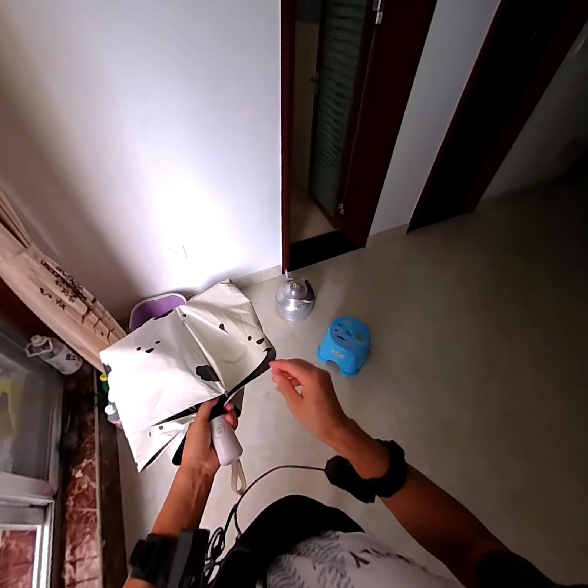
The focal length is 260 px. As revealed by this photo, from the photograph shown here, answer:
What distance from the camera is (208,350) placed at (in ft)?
1.415

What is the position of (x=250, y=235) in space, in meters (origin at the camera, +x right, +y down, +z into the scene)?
(-0.276, -0.370, 1.663)

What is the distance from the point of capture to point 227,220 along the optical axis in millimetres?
1563

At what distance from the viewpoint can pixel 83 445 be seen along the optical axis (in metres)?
1.076

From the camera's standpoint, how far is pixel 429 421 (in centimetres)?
161.9

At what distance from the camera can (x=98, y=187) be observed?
126.5 centimetres

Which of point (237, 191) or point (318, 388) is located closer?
point (318, 388)

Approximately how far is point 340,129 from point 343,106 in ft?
0.549

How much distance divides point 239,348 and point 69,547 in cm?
109.4

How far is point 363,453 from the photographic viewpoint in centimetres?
30.5

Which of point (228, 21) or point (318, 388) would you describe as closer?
point (318, 388)

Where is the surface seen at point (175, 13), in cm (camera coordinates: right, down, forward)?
(-45.9, -108.5, 101.4)

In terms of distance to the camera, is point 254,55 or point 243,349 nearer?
point 243,349

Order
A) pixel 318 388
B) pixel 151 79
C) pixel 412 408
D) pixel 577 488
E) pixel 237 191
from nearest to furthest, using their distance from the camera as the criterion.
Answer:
pixel 318 388
pixel 577 488
pixel 151 79
pixel 237 191
pixel 412 408

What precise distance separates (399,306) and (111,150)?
1976mm

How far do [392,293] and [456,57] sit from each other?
1521 millimetres

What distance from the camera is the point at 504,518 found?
1.181 metres

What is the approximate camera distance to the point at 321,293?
1975 millimetres

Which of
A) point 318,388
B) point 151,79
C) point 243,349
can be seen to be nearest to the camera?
point 318,388

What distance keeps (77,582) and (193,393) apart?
1.039 metres

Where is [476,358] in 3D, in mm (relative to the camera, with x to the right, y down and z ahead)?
(1049, 370, 1508)

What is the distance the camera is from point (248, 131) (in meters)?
1.322

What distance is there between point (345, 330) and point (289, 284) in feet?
1.521
